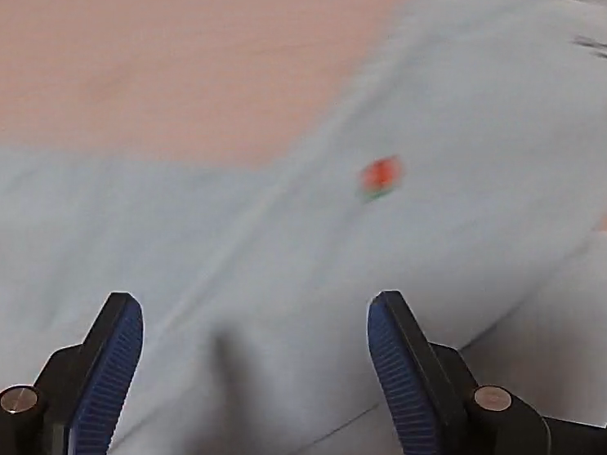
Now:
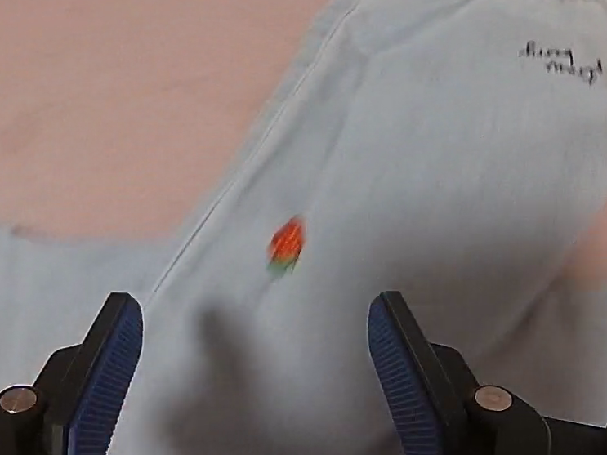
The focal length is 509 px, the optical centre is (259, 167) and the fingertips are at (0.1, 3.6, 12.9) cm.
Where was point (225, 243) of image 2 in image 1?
[319, 176]
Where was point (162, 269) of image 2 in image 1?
[260, 194]
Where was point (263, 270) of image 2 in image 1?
[353, 198]
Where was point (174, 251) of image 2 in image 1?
[270, 181]
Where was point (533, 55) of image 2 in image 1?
[586, 46]
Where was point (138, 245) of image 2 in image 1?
[238, 172]
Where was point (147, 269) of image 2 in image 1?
[246, 193]
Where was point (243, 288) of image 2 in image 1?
[336, 211]
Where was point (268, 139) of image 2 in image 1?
[359, 97]
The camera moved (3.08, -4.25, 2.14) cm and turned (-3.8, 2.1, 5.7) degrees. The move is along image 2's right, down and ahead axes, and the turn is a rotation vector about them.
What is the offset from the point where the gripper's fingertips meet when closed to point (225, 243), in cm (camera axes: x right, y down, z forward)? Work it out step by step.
Match in image 1: (319, 176)
Lens distortion: small
With the camera's turn undone = (319, 176) rotated by (3.8, -2.1, -5.7) degrees = (299, 137)
Shift in y = 137 - 243 = -106 px
Pixels from centre = 137 - 167 = -30 px
Depth = (focal length * move down - pixels from centre * move ahead) / shift = (509 * (-4.25) - (-30) * 2.14) / (-106) = (-2163.25 - (-64.2)) / (-106) = -2099.05 / (-106) = 19.8 cm
Right of the camera = (x - centre x) * depth / focal length = (225 - 259) * 19.8 / 509 = -1.3 cm
Down from the camera = (y - centre y) * depth / focal length = (243 - 167) * 19.8 / 509 = 3.0 cm
Offset = (right, down, depth) - fingertips = (-1.3, 3.0, 19.8) - (0.1, 3.6, 12.9) = (-1.4, -0.6, 6.9) cm
Would the fingertips close on that exact spot? no
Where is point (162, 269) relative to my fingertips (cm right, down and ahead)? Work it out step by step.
Match in image 1: (260, 194)
Lens distortion: small
With the camera's turn undone = (260, 194) rotated by (3.8, -2.1, -5.7) degrees = (242, 161)
Shift in y = 161 - 269 = -108 px
Pixels from centre = 161 - 167 = -6 px
Depth = (focal length * move down - pixels from centre * move ahead) / shift = (509 * (-4.25) - (-6) * 2.14) / (-108) = (-2163.25 - (-12.84)) / (-108) = -2150.41 / (-108) = 19.9 cm
Right of the camera ≈ -3.9 cm
Down from the camera ≈ 4.1 cm
Offset = (right, down, depth) - fingertips = (-3.9, 4.1, 19.9) - (0.1, 3.6, 12.9) = (-4.0, 0.5, 7.0) cm
Would the fingertips close on that exact spot? no
